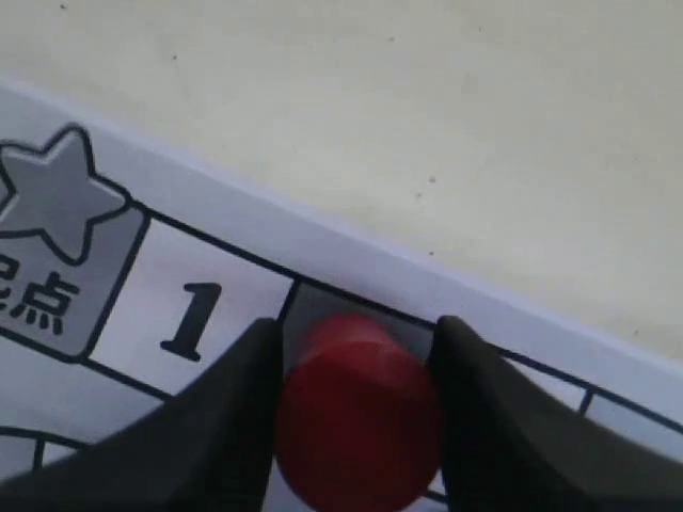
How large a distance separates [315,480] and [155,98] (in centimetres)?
11.5

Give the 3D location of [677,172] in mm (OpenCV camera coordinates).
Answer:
(103, -19, 163)

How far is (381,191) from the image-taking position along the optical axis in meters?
0.158

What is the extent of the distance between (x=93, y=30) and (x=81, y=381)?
0.337ft

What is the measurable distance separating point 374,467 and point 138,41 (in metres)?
0.135

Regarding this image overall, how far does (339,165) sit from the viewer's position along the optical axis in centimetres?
15.8

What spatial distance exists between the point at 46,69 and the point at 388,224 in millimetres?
111

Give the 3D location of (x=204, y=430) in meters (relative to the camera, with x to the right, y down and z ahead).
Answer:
(-0.018, 0.026, 0.069)

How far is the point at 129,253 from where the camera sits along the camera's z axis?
0.153 metres

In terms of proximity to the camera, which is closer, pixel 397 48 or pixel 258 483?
pixel 258 483

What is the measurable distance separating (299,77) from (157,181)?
53mm

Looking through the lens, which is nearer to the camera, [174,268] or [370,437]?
[370,437]

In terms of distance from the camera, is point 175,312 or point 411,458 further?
point 175,312

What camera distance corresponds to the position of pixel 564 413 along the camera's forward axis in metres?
0.077

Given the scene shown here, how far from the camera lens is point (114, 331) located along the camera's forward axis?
5.93 inches

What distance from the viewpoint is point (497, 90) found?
16.3cm

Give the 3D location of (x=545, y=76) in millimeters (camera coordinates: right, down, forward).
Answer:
(64, -49, 164)

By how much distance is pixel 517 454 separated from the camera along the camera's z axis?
6.7 cm

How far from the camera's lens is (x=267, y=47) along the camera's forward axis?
0.161 metres

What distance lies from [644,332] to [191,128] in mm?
147

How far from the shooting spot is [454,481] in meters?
0.099
